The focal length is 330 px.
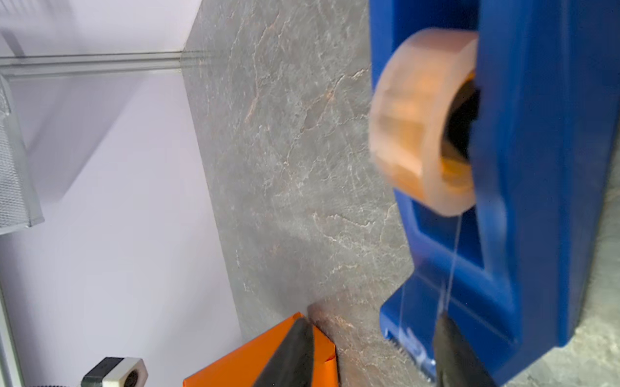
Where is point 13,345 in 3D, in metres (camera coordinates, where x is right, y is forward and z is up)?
(-0.533, 0.768, -0.254)

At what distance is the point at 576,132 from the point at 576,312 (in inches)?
3.10

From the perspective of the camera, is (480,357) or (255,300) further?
(255,300)

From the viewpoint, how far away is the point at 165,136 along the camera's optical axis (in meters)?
0.838

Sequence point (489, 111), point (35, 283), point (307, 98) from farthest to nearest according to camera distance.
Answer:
point (35, 283)
point (307, 98)
point (489, 111)

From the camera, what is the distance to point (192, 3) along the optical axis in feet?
1.886

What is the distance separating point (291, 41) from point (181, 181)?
0.631 m

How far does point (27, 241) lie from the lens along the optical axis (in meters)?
0.773

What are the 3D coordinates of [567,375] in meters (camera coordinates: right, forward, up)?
(0.115, 0.139, -0.077)

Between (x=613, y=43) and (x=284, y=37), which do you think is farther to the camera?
(x=284, y=37)

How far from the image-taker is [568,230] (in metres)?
0.092

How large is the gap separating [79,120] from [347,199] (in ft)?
2.422

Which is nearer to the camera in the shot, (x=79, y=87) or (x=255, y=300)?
(x=255, y=300)

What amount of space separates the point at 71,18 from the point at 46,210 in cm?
36.9

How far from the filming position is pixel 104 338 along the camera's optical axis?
82.2 centimetres

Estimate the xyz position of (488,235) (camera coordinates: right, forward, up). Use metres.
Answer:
(0.052, 0.089, -0.012)

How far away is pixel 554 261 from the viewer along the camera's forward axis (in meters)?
0.098

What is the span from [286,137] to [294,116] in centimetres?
3.3

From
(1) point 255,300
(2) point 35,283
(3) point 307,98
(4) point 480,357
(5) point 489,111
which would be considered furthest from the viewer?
(2) point 35,283

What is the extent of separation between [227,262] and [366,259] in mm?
619

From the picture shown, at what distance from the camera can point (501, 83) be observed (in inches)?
2.56

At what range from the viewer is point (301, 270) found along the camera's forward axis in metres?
0.406

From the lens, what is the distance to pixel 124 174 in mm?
817
